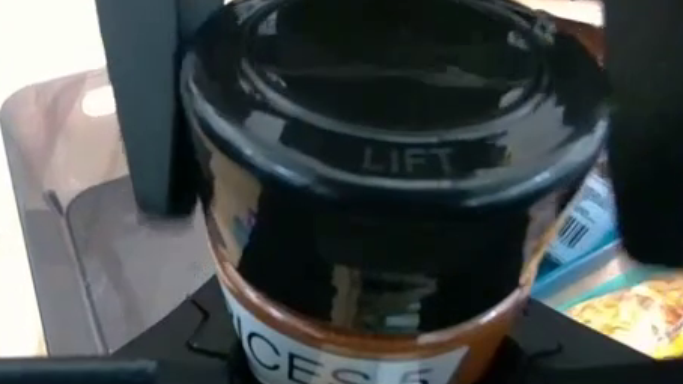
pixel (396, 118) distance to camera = 45mm
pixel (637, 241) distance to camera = 64mm
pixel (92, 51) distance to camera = 394mm
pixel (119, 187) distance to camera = 303mm
